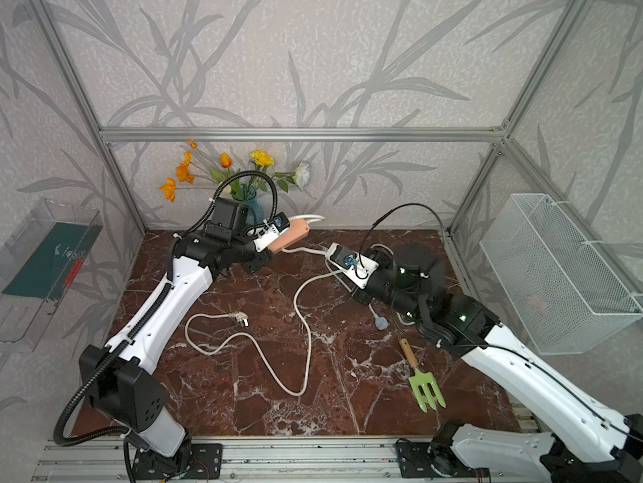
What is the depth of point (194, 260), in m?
0.53
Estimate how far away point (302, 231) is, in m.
0.78
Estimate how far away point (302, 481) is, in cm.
73.1
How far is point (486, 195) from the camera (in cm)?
108.7
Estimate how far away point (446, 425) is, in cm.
68.8
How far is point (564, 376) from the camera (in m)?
0.79
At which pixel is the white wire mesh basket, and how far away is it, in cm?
(571, 306), 62.6 cm
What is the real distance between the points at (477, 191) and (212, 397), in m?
1.06
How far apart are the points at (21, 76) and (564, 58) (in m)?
1.25
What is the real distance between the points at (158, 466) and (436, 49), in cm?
116.7
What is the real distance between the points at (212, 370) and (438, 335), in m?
0.62
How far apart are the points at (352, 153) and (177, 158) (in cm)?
55.7
